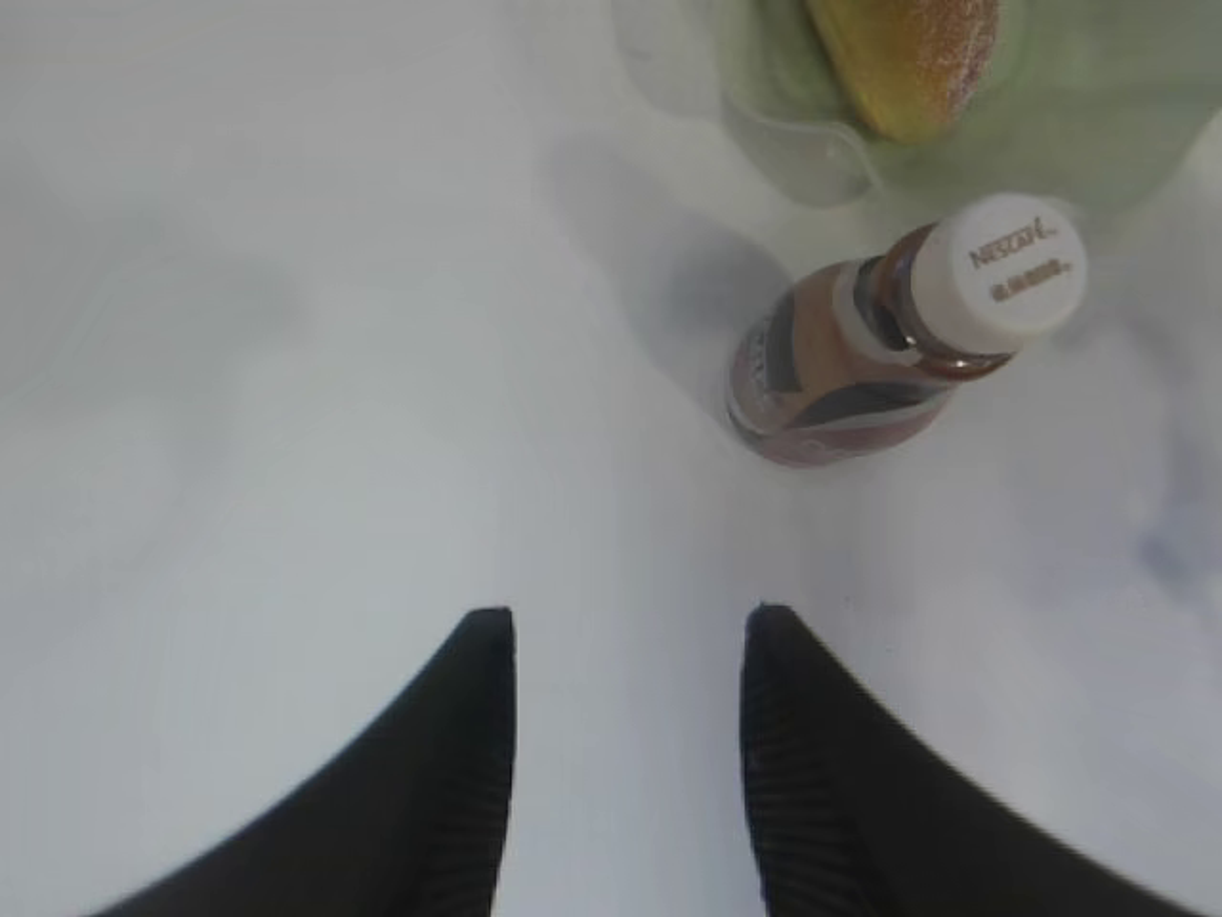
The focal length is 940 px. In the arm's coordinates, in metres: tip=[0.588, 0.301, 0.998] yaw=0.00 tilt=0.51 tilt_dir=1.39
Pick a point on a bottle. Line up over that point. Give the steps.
Bottle: at (863, 352)
Spot straight below the gripper: (556, 596)
Gap right in the picture ≈ 0.072 m
Gap up in the picture ≈ 0.067 m
Picture right, in the arm's axes = (cos(yaw), sin(yaw)) = (cos(0.00), sin(0.00)) = (1.000, 0.000)
Picture up, in the arm's axes = (-sin(yaw), cos(yaw)) = (0.000, 1.000)
Move = gap right · picture right + gap up · picture up = 0.072 · (1.000, 0.000) + 0.067 · (0.000, 1.000) = (0.072, 0.067) m
New position = tip + move = (0.588, 0.301) + (0.072, 0.067) = (0.660, 0.368) m
Length of the move = √(0.072² + 0.067²) = 0.098 m
Already lined up (within 0.02 m)? 0.098 ≥ 0.02, so no
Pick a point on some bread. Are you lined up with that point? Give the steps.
Bread: at (909, 58)
Spot straight below the gripper: (556, 596)
Gap right in the picture ≈ 0.115 m
Gap up in the picture ≈ 0.183 m
Picture right, in the arm's axes = (cos(yaw), sin(yaw)) = (cos(0.00), sin(0.00)) = (1.000, 0.000)
Picture up, in the arm's axes = (-sin(yaw), cos(yaw)) = (0.000, 1.000)
Move = gap right · picture right + gap up · picture up = 0.115 · (1.000, 0.000) + 0.183 · (0.000, 1.000) = (0.115, 0.183) m
New position = tip + move = (0.588, 0.301) + (0.115, 0.183) = (0.703, 0.484) m
Length of the move = √(0.115² + 0.183²) = 0.216 m
Lined up (within 0.02 m)? 0.216 ≥ 0.02, so no
